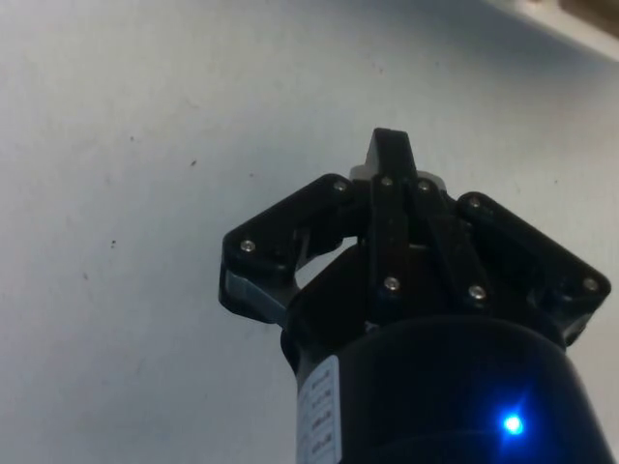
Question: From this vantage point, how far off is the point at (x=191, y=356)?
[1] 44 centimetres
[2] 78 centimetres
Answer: 1

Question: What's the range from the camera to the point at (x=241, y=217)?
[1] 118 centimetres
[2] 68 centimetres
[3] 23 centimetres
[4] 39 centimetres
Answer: 4

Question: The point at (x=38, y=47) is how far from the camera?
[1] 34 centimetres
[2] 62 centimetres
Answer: 1

